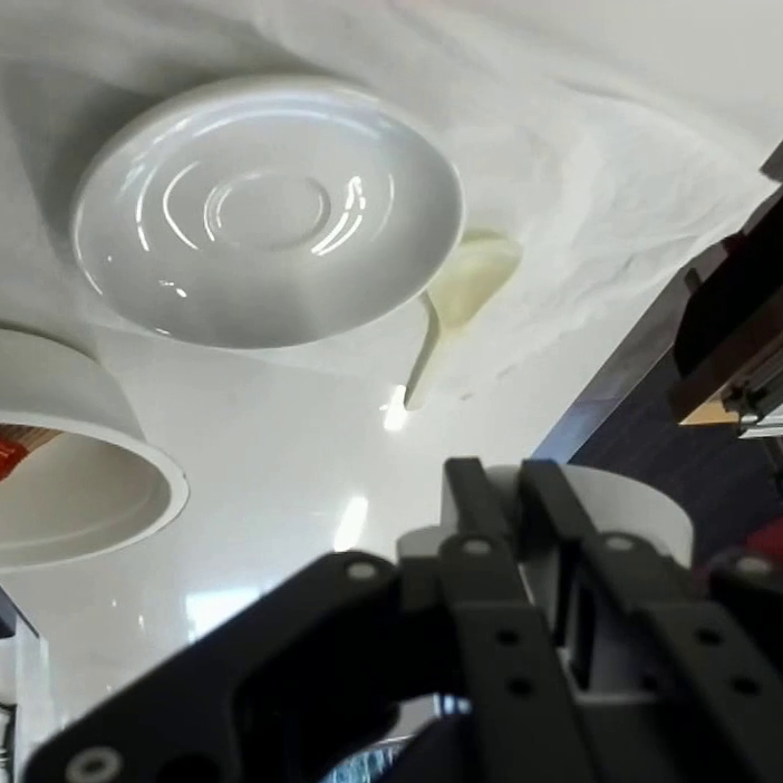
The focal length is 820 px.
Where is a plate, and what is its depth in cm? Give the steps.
Position in the image: (266, 224)
Endpoints: (74, 212), (463, 212)
Apparent span = 463 - 74 = 389 px
Real span ≈ 11.5 cm
Depth = focal length * real span / apparent span = 820 * 11.5 / 389 = 24.2 cm
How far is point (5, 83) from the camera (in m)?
0.203
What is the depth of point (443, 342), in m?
0.340
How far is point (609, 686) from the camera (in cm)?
11.6
